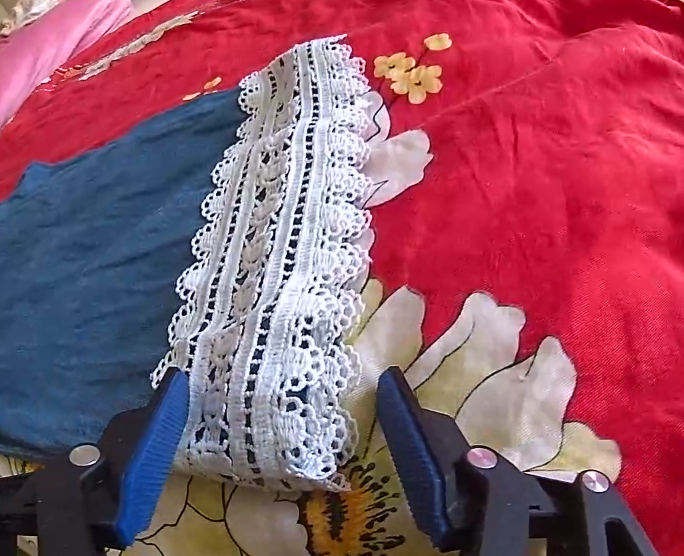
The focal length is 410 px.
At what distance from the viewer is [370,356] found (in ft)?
0.424

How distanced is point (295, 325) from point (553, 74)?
0.583ft

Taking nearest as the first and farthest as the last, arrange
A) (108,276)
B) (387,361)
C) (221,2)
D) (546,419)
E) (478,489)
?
(478,489)
(546,419)
(387,361)
(108,276)
(221,2)

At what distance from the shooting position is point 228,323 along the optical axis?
0.439 feet

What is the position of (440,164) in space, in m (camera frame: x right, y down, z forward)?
(0.041, -0.046, 0.161)

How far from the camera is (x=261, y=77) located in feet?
0.661

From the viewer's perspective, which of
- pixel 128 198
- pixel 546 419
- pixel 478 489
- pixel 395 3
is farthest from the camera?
pixel 395 3

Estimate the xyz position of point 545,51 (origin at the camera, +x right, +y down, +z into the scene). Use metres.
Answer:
(0.127, -0.133, 0.198)

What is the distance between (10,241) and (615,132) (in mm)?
372

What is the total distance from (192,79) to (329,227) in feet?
0.827

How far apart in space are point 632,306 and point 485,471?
8.6cm

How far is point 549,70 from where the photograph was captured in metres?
0.174

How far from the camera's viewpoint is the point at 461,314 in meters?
0.128

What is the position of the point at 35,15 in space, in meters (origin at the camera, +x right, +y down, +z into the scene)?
(-0.896, -0.825, 0.794)

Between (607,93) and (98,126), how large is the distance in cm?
39.5

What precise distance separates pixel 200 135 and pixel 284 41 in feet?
0.515

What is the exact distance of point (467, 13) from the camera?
224mm

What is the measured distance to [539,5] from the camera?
0.227 meters

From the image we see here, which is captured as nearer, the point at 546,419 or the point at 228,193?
the point at 546,419

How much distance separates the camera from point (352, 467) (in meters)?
0.111

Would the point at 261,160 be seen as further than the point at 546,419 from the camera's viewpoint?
Yes

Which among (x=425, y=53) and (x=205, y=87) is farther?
(x=205, y=87)

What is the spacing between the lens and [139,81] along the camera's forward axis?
13.56 inches
